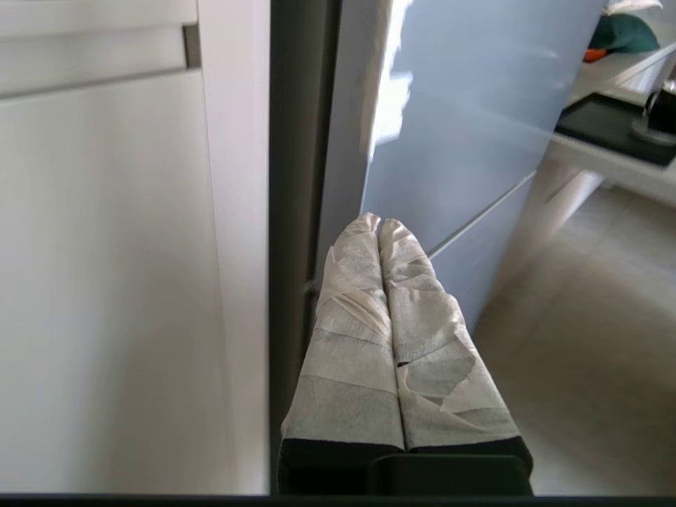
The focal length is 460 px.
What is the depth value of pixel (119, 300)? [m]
0.324m.

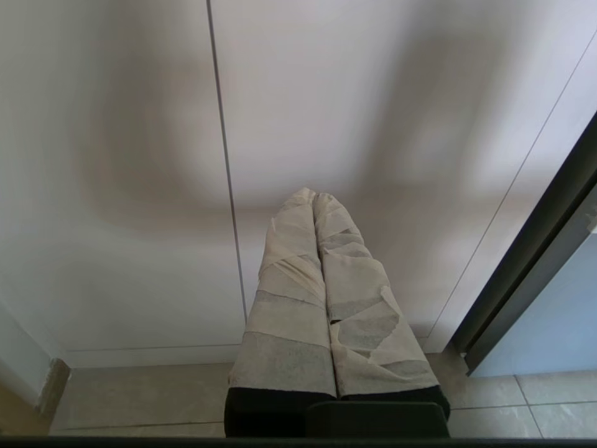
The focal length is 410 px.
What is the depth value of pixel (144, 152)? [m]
0.526m.

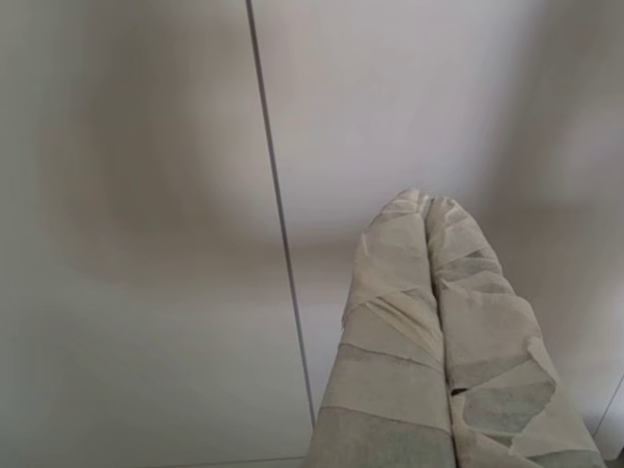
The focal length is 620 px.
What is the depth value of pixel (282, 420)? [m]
0.862m.

